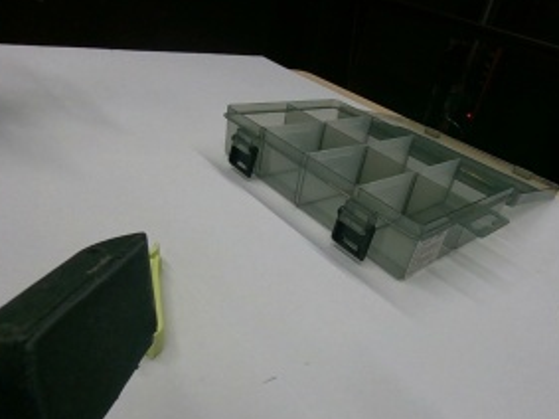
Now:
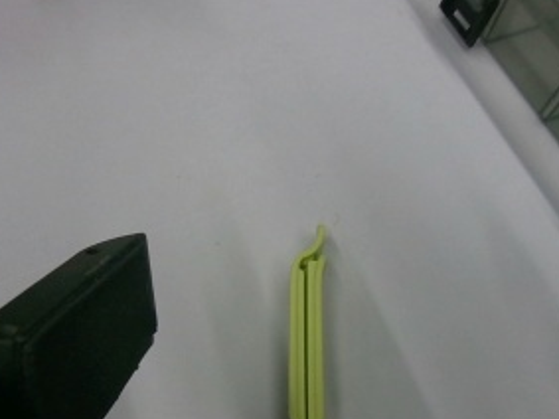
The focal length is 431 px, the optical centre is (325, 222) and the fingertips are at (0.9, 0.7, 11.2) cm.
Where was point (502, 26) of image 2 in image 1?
[267, 166]
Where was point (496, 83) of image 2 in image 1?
[269, 194]
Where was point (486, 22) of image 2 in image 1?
[254, 161]
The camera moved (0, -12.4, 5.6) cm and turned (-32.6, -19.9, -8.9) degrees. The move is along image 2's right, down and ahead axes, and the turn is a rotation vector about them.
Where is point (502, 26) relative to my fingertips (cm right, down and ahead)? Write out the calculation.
Match in image 1: (267, 166)
Lens distortion: small
Without the rotation = (267, 166) rotated by (32.6, 19.9, 8.9) degrees = (465, -145)
Disparity in y = -145 - 26 = -171 px
Pixels from centre = -145 - 222 = -367 px
Depth = (focal length * move down - pixels from centre * move ahead) / disparity = (431 * (-12.4) - (-367) * 5.6) / (-171) = (-5344.4 - (-2055.2)) / (-171) = -3289.2 / (-171) = 19.2 cm
Right of the camera = (x - centre x) * depth / focal length = (502 - 325) * 19.2 / 431 = 7.9 cm
Down from the camera = (y - centre y) * depth / focal length = (26 - 222) * 19.2 / 431 = -8.7 cm
From the fingertips = (right, down, depth) - fingertips = (7.9, -8.7, 19.2) - (0.9, 0.7, 11.2) = (7.0, -9.4, 8.0) cm
Between the fingers? no
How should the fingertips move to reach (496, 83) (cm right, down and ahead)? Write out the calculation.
Match in image 1: (269, 194)
Lens distortion: small
Without the rotation = (269, 194) rotated by (32.6, 19.9, 8.9) degrees = (460, -98)
Disparity in y = -98 - 83 = -181 px
Pixels from centre = -98 - 222 = -320 px
Depth = (focal length * move down - pixels from centre * move ahead) / disparity = (431 * (-12.4) - (-320) * 5.6) / (-181) = (-5344.4 - (-1792)) / (-181) = -3552.4 / (-181) = 19.6 cm
Right of the camera = (x - centre x) * depth / focal length = (496 - 325) * 19.6 / 431 = 7.8 cm
Down from the camera = (y - centre y) * depth / focal length = (83 - 222) * 19.6 / 431 = -6.3 cm
From the fingertips = (right, down, depth) - fingertips = (7.8, -6.3, 19.6) - (0.9, 0.7, 11.2) = (6.9, -7.0, 8.4) cm
Between the fingers? no
